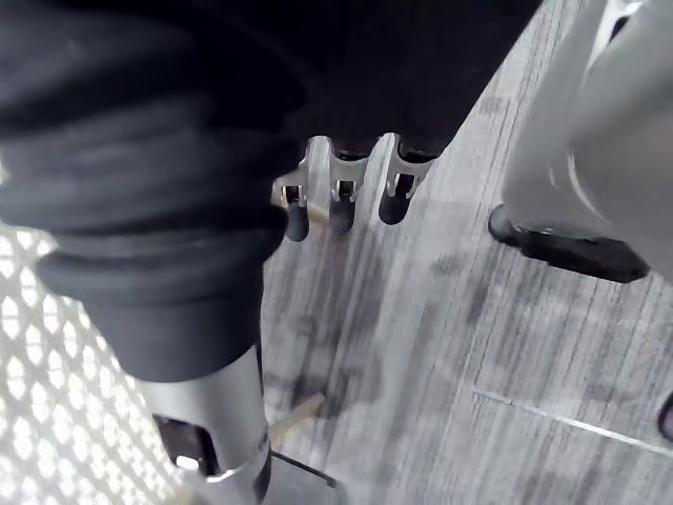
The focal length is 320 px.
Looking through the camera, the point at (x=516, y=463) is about 532 mm away.
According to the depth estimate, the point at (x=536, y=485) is 523 mm from the camera.
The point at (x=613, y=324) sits 487 mm from the camera.
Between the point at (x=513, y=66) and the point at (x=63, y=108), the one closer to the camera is the point at (x=63, y=108).
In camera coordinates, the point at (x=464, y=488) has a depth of 558 mm.
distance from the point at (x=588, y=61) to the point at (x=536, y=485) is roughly 652 mm
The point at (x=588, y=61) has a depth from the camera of 112 mm.
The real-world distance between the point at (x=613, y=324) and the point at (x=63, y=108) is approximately 662 mm.
